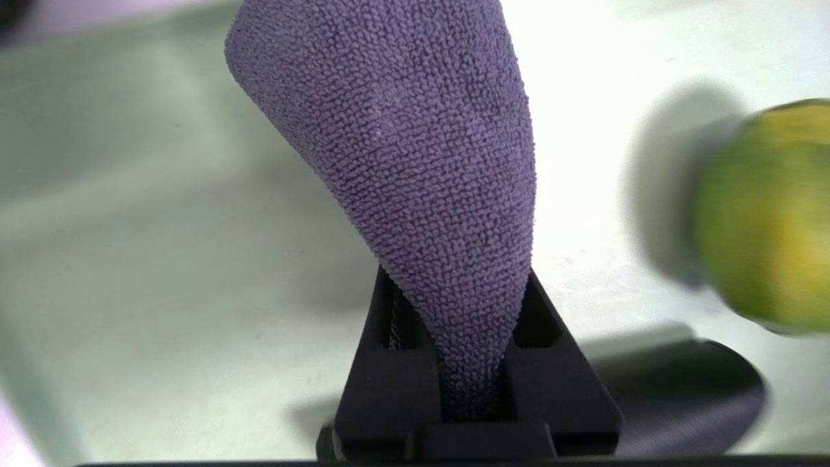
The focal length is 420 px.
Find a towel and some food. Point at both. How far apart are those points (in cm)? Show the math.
Towel: at (381, 78), depth ≈ 7.1 cm
Food: at (762, 203), depth ≈ 14.1 cm
Difference in the image plane ≈ 12.5 cm
Depth difference = 14.1 - 7.1 = 7.0 cm
Distance = sqrt(difference in the image plane^2 + depth difference^2) = sqrt(12.5^2 + 7.0^2) = 14.3 cm
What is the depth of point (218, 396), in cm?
16.9
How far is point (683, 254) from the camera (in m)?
0.190
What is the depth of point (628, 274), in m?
0.187
